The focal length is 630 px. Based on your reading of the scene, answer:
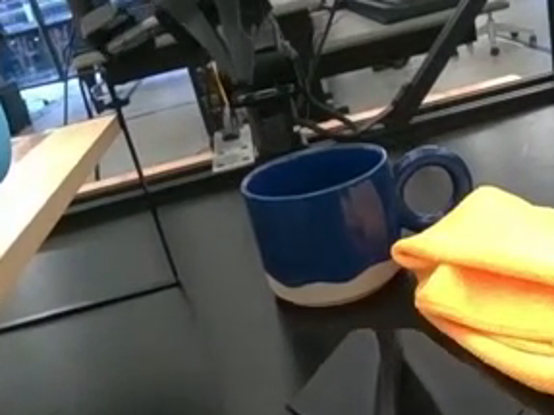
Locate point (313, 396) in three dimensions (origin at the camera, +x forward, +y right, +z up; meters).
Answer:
(0.077, 0.005, -0.024)

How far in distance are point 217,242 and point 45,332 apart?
0.536 feet

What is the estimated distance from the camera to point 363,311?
40.8cm

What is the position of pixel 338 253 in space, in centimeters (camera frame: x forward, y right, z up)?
(40.5, 4.1, -3.1)

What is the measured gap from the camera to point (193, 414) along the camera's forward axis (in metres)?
0.358

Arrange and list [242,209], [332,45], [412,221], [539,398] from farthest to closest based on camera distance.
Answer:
[332,45] → [242,209] → [412,221] → [539,398]

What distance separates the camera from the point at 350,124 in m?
0.744

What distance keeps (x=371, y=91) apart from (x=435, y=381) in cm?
107.0

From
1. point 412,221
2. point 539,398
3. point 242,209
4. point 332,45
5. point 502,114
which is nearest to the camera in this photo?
point 539,398

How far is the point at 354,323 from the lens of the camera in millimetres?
398

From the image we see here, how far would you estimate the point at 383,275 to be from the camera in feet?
1.382

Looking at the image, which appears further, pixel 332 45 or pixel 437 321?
pixel 332 45

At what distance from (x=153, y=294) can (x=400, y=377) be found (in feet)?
1.440

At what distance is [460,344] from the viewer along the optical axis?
0.342 metres

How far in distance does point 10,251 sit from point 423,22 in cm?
98.4

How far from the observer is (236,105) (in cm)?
72.9

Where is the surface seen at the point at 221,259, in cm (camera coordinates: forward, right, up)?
(54.5, -4.7, -4.6)

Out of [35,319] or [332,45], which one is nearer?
[35,319]

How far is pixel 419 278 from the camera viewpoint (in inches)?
15.36

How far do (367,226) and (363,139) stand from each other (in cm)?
34.2

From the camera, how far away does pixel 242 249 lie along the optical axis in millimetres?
550

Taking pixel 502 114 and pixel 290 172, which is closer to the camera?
pixel 290 172

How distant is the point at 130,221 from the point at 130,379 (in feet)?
1.009
